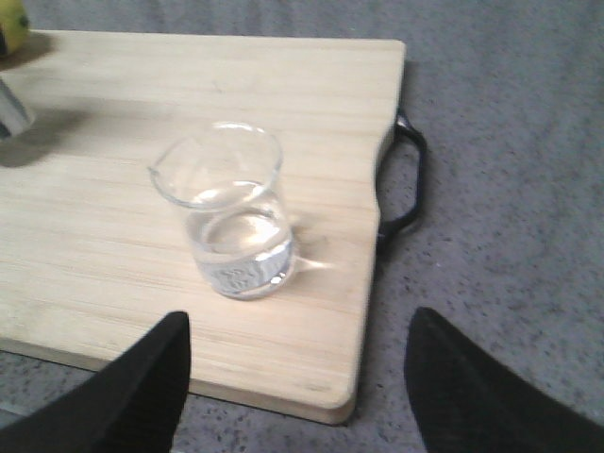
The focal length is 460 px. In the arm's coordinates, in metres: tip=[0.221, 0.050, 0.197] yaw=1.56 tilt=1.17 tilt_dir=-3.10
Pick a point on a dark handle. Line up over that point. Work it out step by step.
Dark handle: pixel (403, 129)
Going straight down, the gripper lands at: (334, 440)
Error right in the picture ≈ 0.057 m
Error up in the picture ≈ 0.185 m
Picture right, in the arm's axes = (cos(yaw), sin(yaw)) = (cos(1.56), sin(1.56)) = (0.011, 1.000)
Picture up, in the arm's axes = (-sin(yaw), cos(yaw)) = (-1.000, 0.011)
Move = error right * picture right + error up * picture up = 0.057 * (0.011, 1.000) + 0.185 * (-1.000, 0.011) = (-0.184, 0.059) m
Target = tip + move = (0.221, 0.050) + (-0.184, 0.059) = (0.037, 0.109) m
Distance to move = sqrt((-0.184)^2 + 0.059^2) = 0.193 m
Lined up before the move (within 0.02 m)? 0.193 >= 0.02, so no
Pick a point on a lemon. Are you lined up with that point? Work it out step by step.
Lemon: pixel (13, 16)
Going straight down, the gripper lands at: (334, 440)
Error right in the picture ≈ -0.220 m
Error up in the picture ≈ 0.310 m
Picture right, in the arm's axes = (cos(yaw), sin(yaw)) = (cos(1.56), sin(1.56)) = (0.011, 1.000)
Picture up, in the arm's axes = (-sin(yaw), cos(yaw)) = (-1.000, 0.011)
Move = error right * picture right + error up * picture up = -0.220 * (0.011, 1.000) + 0.310 * (-1.000, 0.011) = (-0.312, -0.217) m
Target = tip + move = (0.221, 0.050) + (-0.312, -0.217) = (-0.091, -0.167) m
Distance to move = sqrt((-0.312)^2 + (-0.217)^2) = 0.380 m
Lined up (within 0.02 m)? 0.380 >= 0.02, so no
